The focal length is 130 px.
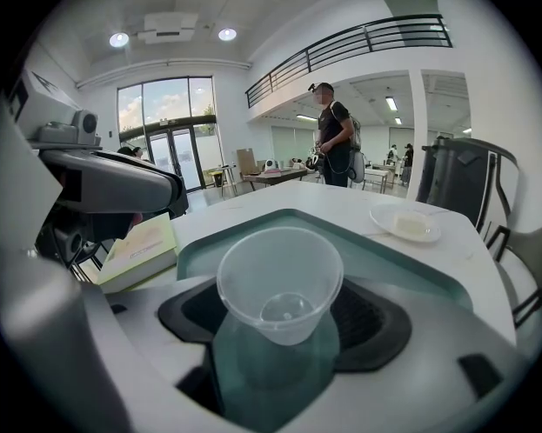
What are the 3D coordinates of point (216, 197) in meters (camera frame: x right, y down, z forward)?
(-1.617, -0.545, 3.699)

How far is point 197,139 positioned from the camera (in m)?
4.183

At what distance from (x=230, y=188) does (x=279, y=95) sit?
3369 millimetres

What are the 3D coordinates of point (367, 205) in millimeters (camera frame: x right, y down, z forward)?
(251, -27, 293)

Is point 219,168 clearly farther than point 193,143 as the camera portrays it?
No

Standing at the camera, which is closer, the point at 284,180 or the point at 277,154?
the point at 284,180

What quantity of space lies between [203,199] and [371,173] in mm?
4360

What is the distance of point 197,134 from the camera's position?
4.115 meters

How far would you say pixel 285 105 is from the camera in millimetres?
3184

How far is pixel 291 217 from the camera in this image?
28.6 centimetres

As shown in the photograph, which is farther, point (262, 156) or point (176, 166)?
point (262, 156)

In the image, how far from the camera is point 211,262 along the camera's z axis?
0.600 ft

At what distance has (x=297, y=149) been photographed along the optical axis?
634.5 cm

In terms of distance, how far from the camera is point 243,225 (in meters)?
0.256

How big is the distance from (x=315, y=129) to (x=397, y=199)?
811.1 centimetres

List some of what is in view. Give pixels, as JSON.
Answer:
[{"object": "cup", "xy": [279, 281]}]

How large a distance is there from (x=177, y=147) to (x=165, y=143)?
0.434 meters

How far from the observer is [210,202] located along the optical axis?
3.367 meters
